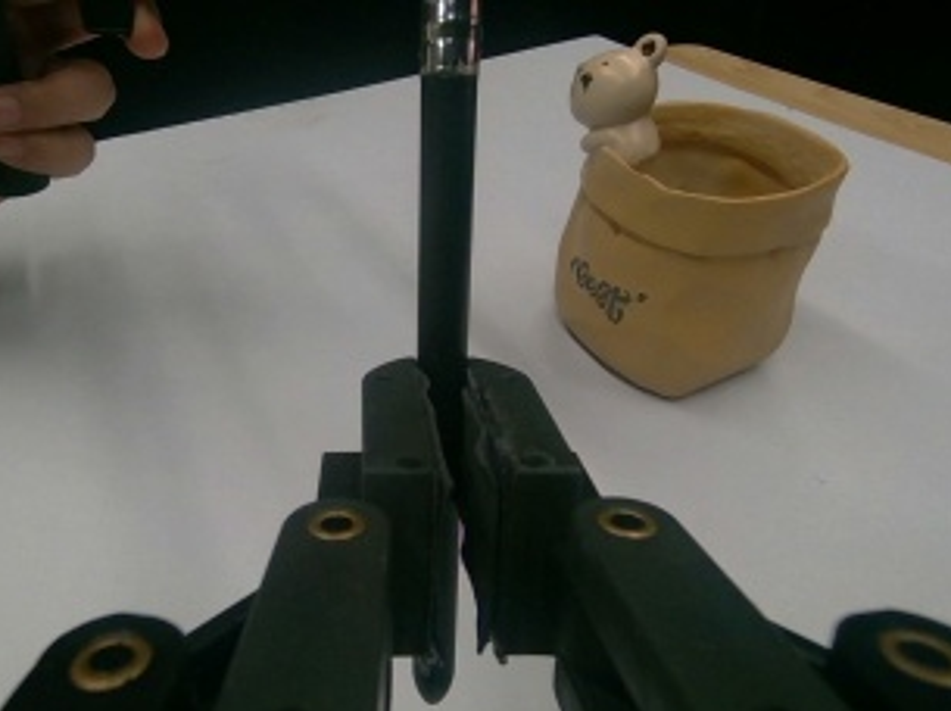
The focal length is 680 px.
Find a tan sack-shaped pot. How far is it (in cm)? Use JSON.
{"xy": [696, 226], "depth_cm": 19.6}
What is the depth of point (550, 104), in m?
0.460
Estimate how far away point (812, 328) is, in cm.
26.3
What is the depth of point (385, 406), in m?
0.081
